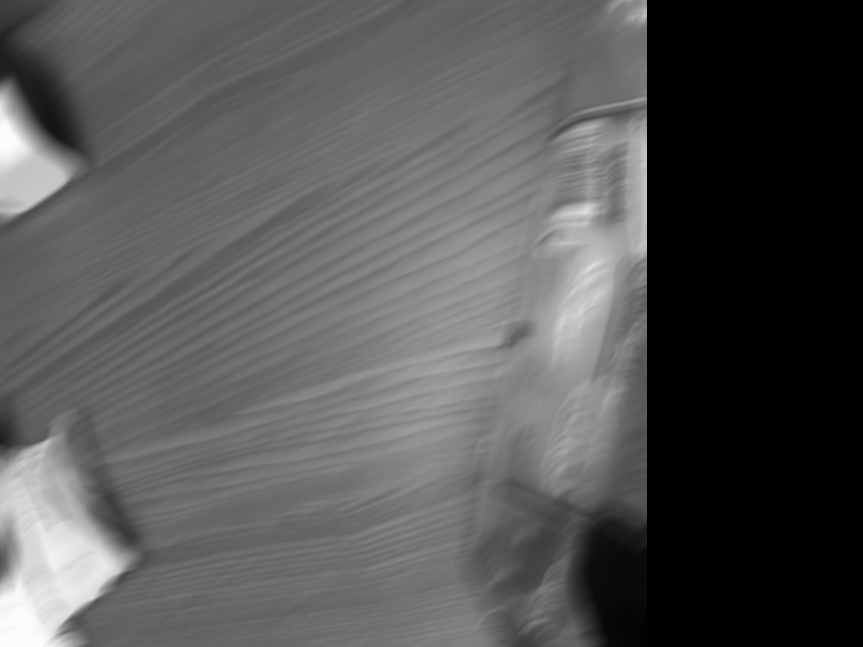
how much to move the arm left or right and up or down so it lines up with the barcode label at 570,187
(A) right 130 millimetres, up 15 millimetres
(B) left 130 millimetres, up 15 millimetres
A
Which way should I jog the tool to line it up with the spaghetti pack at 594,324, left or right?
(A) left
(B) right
B
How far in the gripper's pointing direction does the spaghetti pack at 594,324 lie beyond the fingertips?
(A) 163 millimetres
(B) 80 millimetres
A
